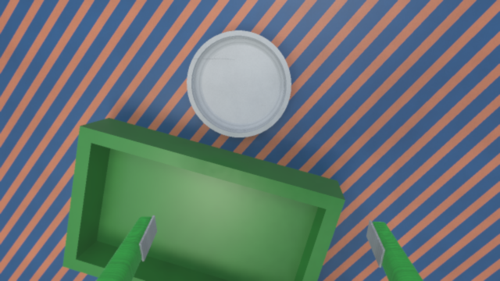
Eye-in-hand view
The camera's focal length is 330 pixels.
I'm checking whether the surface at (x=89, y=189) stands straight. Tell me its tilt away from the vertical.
About 0°.
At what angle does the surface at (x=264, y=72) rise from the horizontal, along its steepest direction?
About 0°.
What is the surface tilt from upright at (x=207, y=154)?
About 0°.
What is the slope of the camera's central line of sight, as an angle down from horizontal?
About 76°.
